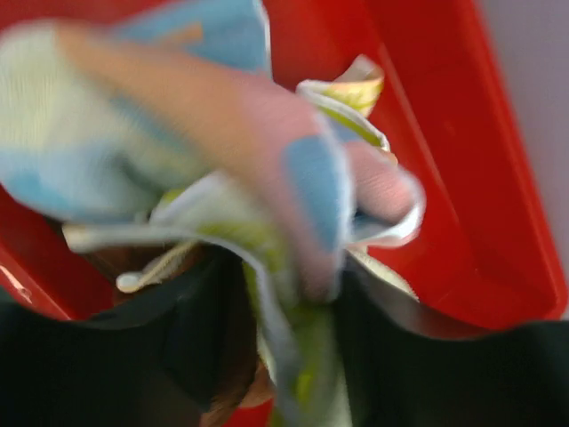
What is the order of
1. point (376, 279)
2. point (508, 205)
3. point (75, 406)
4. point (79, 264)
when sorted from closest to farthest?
point (75, 406), point (376, 279), point (79, 264), point (508, 205)

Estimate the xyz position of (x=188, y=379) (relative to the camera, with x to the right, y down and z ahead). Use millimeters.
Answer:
(-24, 41, 86)

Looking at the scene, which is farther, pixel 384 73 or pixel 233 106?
pixel 384 73

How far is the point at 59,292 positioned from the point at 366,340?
159 millimetres

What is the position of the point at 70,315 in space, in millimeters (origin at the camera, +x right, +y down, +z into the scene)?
(-107, 51, 171)

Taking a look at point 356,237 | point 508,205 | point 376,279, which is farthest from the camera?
point 508,205

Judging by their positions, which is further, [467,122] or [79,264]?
[467,122]

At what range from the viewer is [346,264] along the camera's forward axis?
0.121 m

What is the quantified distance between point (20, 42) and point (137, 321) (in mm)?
104

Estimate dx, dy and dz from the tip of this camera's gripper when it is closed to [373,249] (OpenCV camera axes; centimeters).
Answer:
(8.0, 1.4, 15.6)

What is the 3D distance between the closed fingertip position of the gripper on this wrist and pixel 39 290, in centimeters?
11.7

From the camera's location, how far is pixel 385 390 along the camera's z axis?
0.069m

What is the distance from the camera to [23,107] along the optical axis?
11.2 centimetres

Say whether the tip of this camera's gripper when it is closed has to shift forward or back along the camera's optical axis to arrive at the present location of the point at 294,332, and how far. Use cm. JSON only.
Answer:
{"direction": "back", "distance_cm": 3.5}

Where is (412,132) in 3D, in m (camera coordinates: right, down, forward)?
(0.108, -0.068, 0.293)

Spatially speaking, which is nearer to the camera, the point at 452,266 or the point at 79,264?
the point at 79,264

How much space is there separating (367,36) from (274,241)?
22.6 cm

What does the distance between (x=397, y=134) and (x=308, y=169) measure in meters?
0.209

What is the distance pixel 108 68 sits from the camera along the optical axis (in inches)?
4.53

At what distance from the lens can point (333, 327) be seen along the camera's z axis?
0.381ft

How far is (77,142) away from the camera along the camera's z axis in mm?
116

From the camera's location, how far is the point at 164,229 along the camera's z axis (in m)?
0.114

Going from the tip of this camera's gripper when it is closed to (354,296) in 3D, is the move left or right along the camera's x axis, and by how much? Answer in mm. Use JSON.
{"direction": "right", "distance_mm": 22}

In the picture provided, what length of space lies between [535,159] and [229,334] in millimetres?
273

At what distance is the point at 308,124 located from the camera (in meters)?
0.110

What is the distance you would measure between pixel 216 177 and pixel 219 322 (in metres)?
0.050

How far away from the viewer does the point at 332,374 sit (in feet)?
0.379
